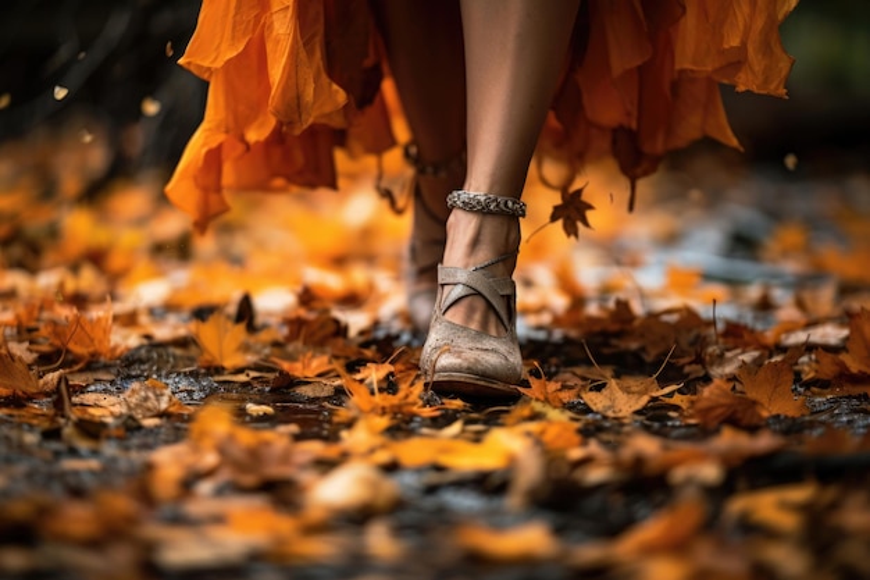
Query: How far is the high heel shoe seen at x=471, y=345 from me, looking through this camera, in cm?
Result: 128.9 centimetres.
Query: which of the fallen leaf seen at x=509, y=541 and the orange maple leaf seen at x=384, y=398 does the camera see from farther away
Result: The orange maple leaf.
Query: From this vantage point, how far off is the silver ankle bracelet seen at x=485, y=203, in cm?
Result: 132.2 centimetres.
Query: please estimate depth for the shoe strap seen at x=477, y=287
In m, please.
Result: 1.308 metres.
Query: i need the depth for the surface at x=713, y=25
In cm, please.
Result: 141.3 centimetres.
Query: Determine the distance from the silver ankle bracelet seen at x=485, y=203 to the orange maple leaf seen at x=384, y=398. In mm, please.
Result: 216 millimetres.
